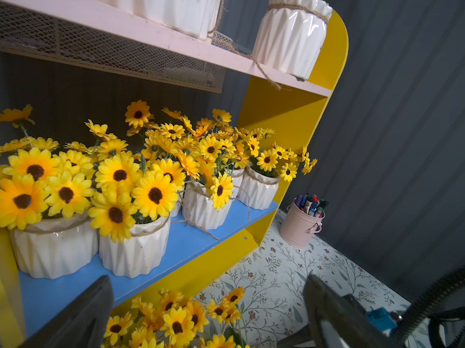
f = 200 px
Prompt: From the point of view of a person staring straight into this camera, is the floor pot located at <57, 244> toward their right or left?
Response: Right.

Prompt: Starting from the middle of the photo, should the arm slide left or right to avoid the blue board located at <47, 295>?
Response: Right.

